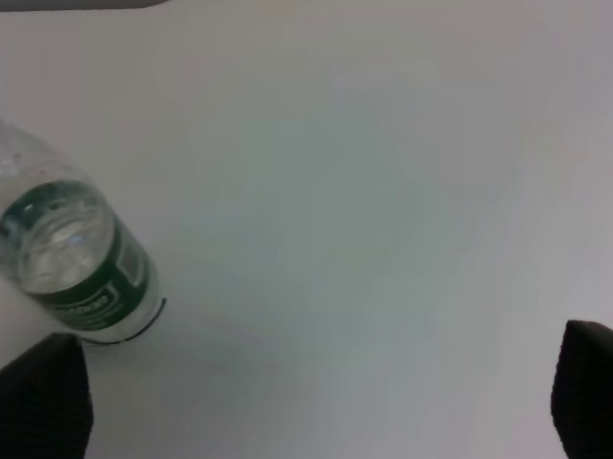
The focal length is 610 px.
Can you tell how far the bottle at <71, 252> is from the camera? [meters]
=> 0.263
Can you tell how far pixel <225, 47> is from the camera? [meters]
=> 0.456
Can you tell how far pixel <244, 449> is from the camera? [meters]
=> 0.305
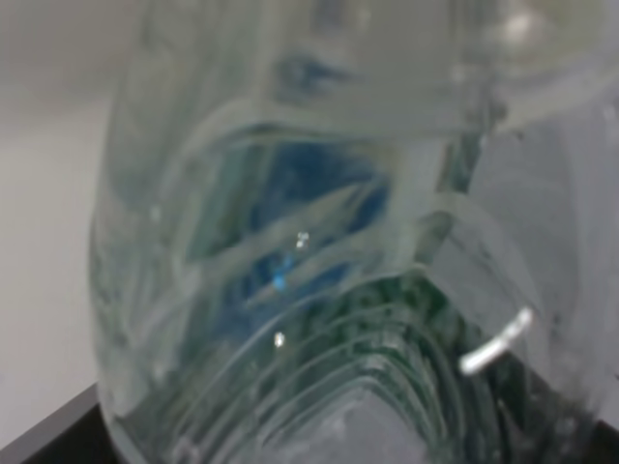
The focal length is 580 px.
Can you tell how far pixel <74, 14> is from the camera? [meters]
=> 0.208
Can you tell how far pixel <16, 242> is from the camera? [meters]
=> 0.244
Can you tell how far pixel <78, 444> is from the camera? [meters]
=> 0.097
